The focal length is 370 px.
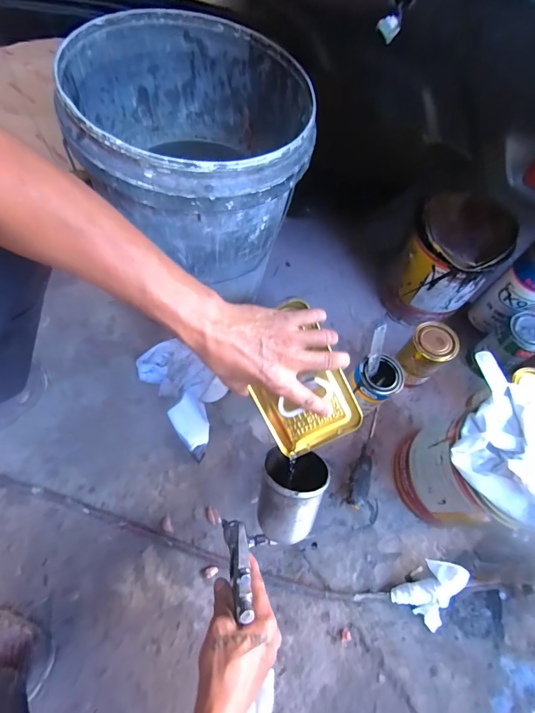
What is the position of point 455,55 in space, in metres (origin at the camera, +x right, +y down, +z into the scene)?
(0.190, -0.304, 0.374)

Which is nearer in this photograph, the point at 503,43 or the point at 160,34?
the point at 503,43

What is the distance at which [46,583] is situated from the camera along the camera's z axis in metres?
0.547

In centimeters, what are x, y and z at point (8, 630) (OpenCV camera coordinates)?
(-35.0, 37.1, 50.1)

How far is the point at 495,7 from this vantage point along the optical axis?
1.055 feet

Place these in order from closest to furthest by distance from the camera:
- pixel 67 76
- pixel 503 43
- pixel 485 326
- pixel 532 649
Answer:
pixel 503 43 < pixel 67 76 < pixel 532 649 < pixel 485 326

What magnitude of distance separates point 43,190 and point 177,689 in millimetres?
628

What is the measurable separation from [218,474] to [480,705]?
0.485 meters

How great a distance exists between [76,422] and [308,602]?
1.555ft

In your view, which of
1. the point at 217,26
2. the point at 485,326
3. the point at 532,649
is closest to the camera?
the point at 217,26

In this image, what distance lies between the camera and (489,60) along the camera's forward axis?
355 mm

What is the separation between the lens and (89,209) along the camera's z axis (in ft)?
0.974

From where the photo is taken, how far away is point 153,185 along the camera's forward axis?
39.4 centimetres

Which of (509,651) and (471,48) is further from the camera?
(509,651)

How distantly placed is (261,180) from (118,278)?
0.682 feet

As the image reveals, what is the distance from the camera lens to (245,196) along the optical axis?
16.42 inches

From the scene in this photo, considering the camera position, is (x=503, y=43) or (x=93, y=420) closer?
(x=503, y=43)

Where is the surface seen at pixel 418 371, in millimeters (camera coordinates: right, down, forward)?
(258, 25, 633)

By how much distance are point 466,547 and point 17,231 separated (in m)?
0.727

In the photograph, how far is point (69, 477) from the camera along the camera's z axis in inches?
23.72

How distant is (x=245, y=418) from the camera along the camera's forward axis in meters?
0.639

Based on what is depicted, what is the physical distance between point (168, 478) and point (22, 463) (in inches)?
9.49

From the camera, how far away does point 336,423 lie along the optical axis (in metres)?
0.433
